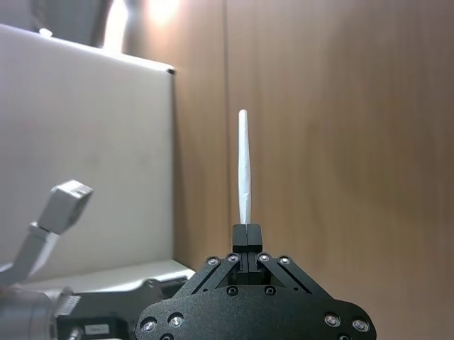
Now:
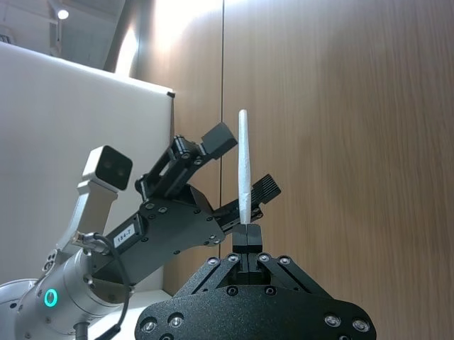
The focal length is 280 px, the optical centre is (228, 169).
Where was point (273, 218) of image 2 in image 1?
[281, 195]
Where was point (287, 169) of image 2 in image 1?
[294, 152]
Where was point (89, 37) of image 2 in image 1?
out of view
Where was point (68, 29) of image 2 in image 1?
out of view
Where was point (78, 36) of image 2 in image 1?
out of view
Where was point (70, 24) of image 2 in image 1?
out of view
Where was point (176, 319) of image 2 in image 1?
on the gripper
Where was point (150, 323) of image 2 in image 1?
on the gripper
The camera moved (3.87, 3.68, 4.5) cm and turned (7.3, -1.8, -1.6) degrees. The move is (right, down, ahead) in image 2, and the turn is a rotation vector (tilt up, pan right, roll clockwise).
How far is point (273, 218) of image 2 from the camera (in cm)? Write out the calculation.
Same point in image 1: (281, 195)
Lens distortion: small
Without the rotation = (281, 195) rotated by (-7.3, 1.8, 1.6) degrees = (290, 234)
Shift in x = 290 - 273 = 17 px
Pixels from centre = 290 - 228 = 62 px
Depth = (focal length * move right - pixels from centre * move ahead) / shift = (280 * 3.87 - 62 * 4.5) / 17 = (1083.6 - 279) / 17 = 804.6 / 17 = 47.3 cm
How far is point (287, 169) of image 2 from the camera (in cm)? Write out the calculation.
Same point in image 1: (294, 152)
Lens distortion: small
Without the rotation = (294, 152) rotated by (-7.3, 1.8, 1.6) degrees = (303, 190)
Shift in y = 190 - 169 = 21 px
Pixels from centre = 190 - 169 = 21 px
Depth = (focal length * move down - pixels from centre * move ahead) / shift = (280 * 3.68 - 21 * 4.5) / 21 = (1030.4 - 94.5) / 21 = 935.9 / 21 = 44.6 cm
